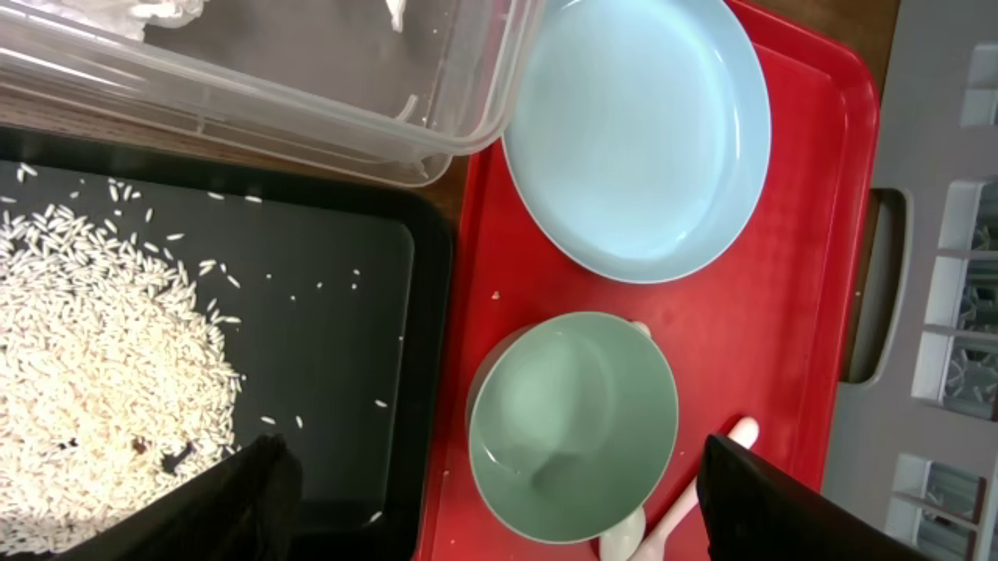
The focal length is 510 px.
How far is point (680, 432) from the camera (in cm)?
33.4
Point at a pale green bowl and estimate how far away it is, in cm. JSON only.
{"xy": [573, 402], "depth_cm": 30.4}
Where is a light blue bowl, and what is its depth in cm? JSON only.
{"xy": [635, 139], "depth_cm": 30.8}
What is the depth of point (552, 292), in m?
0.297
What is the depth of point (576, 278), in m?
0.302
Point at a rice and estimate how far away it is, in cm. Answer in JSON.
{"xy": [116, 371], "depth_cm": 22.3}
